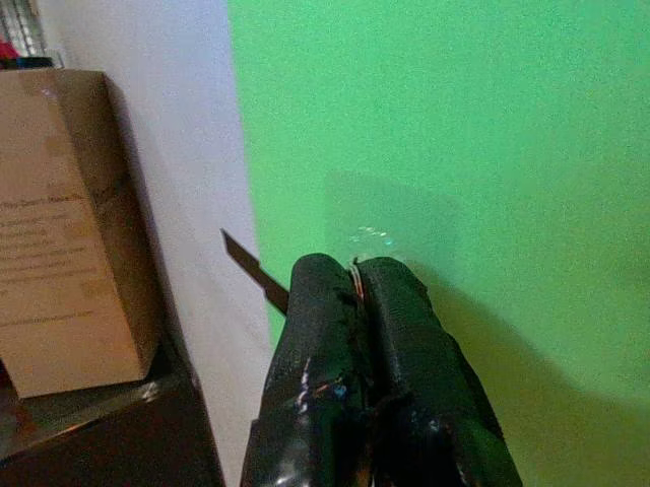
1. does the spot at (x=355, y=273) sit closer to the lens than the surface at (x=172, y=389) does
yes
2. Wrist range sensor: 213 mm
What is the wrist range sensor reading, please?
213 mm
3. Any idea how far the spot at (x=368, y=234) is from the spot at (x=355, y=273)? Roughly is fine. Spell it out.
two centimetres
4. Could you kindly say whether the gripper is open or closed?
Closed, or nearly so.
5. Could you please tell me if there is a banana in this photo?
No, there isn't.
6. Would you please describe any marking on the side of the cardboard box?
The box has faint lines of printed text on its side.
